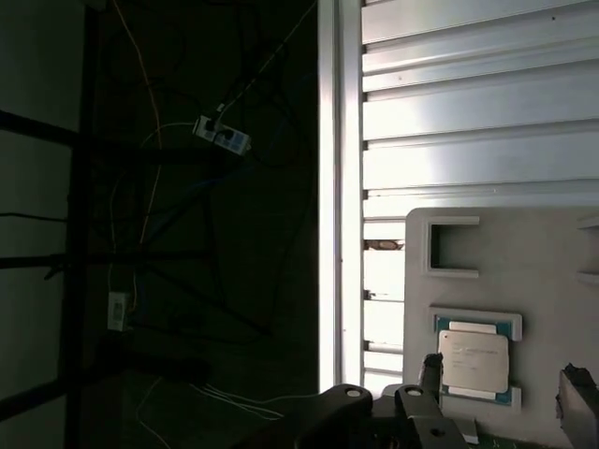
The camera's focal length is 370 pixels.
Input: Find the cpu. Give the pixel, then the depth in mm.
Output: (474, 363), 228 mm
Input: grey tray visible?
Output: yep
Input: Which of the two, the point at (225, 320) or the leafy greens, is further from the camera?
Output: no leafy greens in this image
